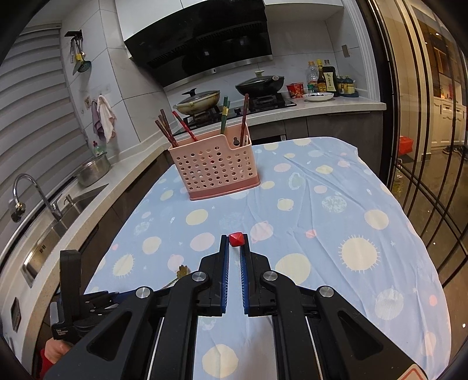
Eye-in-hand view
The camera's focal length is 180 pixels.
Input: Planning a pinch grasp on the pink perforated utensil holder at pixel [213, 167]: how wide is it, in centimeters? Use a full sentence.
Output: The pink perforated utensil holder at pixel [213, 167] is approximately 18cm in width.
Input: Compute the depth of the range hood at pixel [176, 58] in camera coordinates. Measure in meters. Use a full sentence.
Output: From where the picture was taken, the range hood at pixel [176, 58] is about 0.97m away.
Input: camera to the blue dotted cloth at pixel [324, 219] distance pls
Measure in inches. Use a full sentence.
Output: The blue dotted cloth at pixel [324, 219] has a depth from the camera of 11in.
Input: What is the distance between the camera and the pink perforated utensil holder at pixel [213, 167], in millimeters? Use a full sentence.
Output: In camera coordinates, the pink perforated utensil holder at pixel [213, 167] has a depth of 408mm.
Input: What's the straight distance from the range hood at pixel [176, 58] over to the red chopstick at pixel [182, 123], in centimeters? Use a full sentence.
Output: Taking depth into account, the range hood at pixel [176, 58] and the red chopstick at pixel [182, 123] are 102cm apart.
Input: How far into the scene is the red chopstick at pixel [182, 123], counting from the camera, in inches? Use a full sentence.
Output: The camera is separated from the red chopstick at pixel [182, 123] by 16in.
